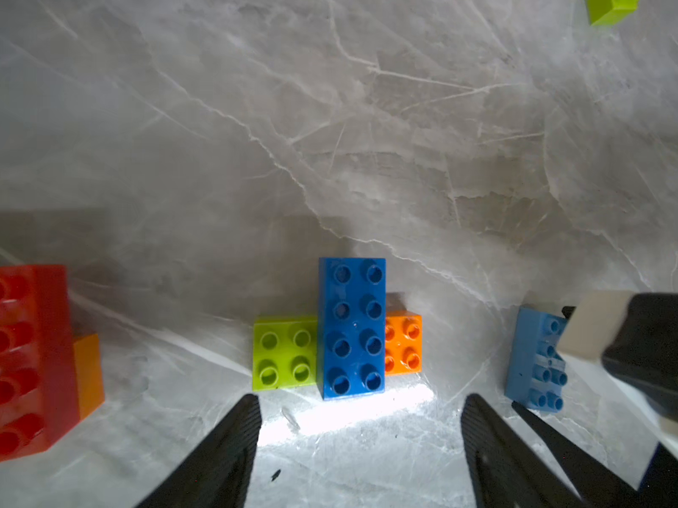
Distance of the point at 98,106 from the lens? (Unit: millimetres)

about 150 millimetres

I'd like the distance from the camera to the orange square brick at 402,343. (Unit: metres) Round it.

about 0.17 metres

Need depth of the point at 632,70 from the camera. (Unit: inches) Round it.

about 10 inches

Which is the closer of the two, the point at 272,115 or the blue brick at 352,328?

the blue brick at 352,328

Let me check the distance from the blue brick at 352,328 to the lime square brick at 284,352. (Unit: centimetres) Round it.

about 4 centimetres

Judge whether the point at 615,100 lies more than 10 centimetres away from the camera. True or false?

true

